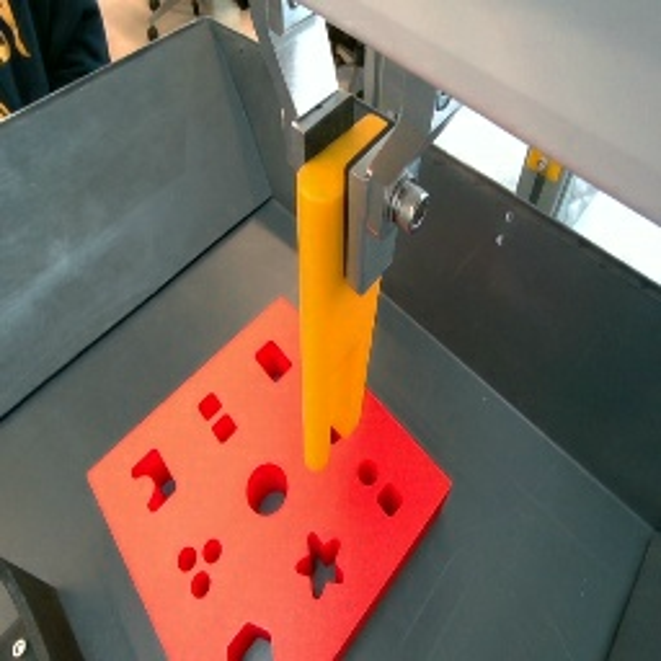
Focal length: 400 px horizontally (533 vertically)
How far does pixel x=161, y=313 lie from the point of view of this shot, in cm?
About 50.2 centimetres

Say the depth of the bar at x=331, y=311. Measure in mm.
About 155 millimetres

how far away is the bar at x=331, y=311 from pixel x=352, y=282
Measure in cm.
About 1.6 centimetres

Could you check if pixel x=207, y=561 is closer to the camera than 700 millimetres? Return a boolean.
True

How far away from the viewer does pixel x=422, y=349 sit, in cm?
About 46.7 centimetres

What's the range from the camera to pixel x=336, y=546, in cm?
About 33.0 centimetres

